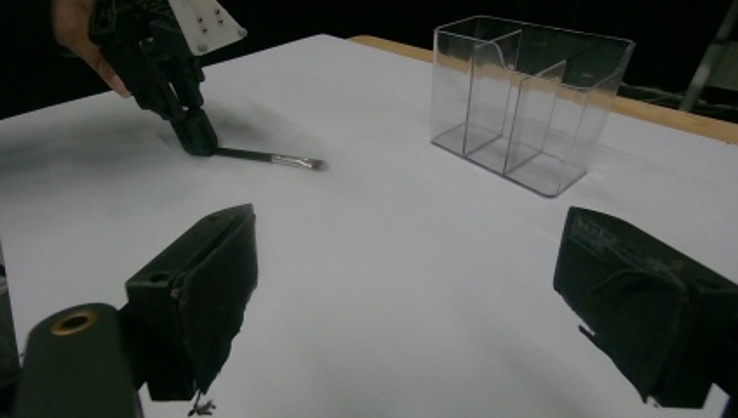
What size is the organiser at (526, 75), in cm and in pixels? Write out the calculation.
True size ≈ 13.1 cm
Edge pixels: (433, 91), (604, 120)
Size in the image = √((604 − 433)² + (120 − 91)²) = 173 px
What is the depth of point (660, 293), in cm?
6.4
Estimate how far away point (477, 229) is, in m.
0.264
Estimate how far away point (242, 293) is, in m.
0.084
